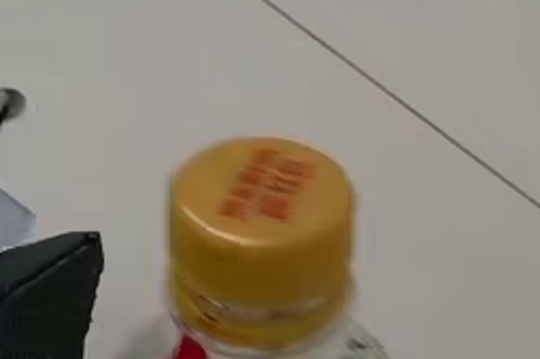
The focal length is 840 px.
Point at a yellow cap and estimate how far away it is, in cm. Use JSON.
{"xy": [262, 209], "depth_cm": 12.5}
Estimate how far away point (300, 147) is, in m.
0.140
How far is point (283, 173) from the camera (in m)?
0.133
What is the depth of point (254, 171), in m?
0.133
